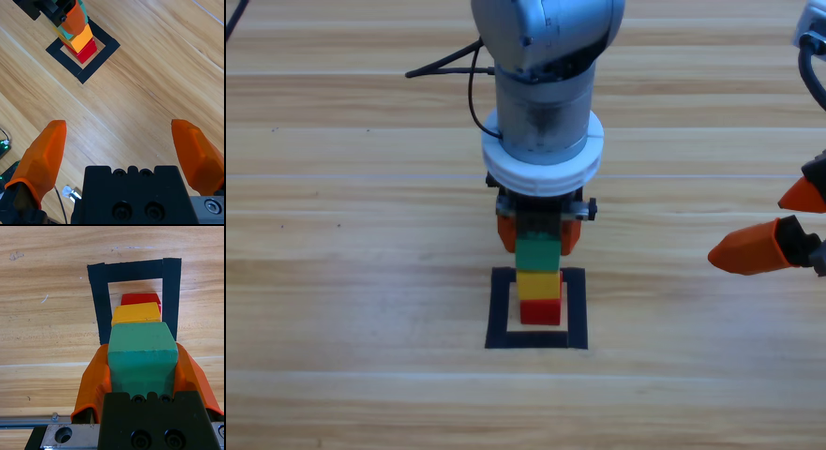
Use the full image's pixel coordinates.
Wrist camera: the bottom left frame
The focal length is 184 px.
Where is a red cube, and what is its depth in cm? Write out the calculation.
Pixel: (140, 298)
Edge pixels: (122, 296), (160, 303)
Size in the image = sqrt((160 - 122)^2 + (303 - 296)^2) = 39 px
Real size ≈ 4.5 cm
Distance from the camera = focal length * real size / size in the image = 184 * 4.5 / 39 = 21.2 cm
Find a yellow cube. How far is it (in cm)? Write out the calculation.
Pixel: (136, 313)
Edge pixels: (113, 316), (159, 311)
Size in the image = sqrt((159 - 113)^2 + (316 - 311)^2) = 46 px
Real size ≈ 3.9 cm
Distance from the camera = focal length * real size / size in the image = 184 * 3.9 / 46 = 15.6 cm
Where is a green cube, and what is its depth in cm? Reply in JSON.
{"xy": [141, 354], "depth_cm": 11.1}
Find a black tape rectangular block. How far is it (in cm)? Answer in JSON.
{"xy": [172, 287], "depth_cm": 21.0}
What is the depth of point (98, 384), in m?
0.099
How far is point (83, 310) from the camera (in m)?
0.227
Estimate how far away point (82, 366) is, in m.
0.270
